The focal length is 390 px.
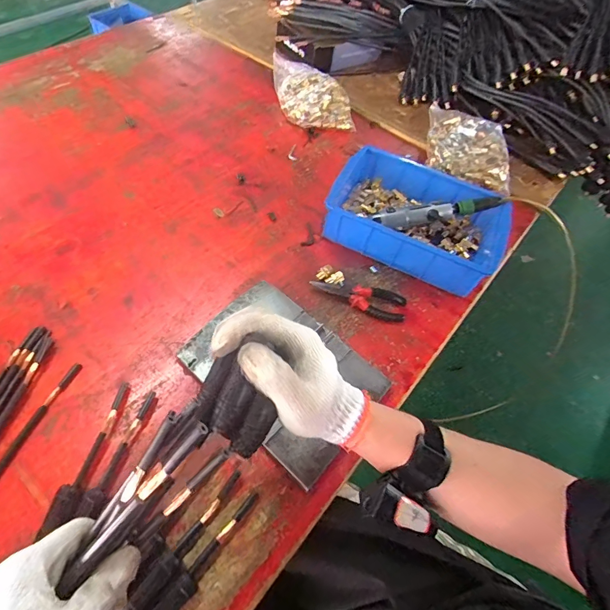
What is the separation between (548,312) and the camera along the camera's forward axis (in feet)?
5.87

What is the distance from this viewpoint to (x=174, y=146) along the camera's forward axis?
806 mm

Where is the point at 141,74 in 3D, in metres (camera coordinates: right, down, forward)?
(-0.423, -0.594, 0.960)

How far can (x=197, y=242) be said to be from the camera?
0.68 m

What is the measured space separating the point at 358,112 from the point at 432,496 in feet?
2.99

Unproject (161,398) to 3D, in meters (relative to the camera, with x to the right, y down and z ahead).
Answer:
(-0.198, 0.127, 0.519)

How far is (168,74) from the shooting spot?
0.96m

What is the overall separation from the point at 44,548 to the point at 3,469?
25.7 centimetres

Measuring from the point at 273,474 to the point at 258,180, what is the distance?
555mm

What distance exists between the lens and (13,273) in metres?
0.58

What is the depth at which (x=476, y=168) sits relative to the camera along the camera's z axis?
2.723 ft

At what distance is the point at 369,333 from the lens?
633 mm

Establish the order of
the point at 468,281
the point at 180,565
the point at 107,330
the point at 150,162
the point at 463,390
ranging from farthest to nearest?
the point at 463,390, the point at 150,162, the point at 468,281, the point at 107,330, the point at 180,565

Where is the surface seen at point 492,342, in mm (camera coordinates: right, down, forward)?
(742, 147, 1632)

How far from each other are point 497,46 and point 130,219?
0.95 metres

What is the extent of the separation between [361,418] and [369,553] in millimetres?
228

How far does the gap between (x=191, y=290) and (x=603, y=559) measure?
558 millimetres

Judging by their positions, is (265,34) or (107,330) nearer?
(107,330)

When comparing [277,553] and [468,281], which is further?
[468,281]

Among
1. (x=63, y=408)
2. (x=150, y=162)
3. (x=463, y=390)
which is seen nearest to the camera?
(x=63, y=408)

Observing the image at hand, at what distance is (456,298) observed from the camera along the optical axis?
68.9cm

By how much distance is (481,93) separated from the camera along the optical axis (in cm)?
99.1

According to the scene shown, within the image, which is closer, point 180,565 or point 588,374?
point 180,565
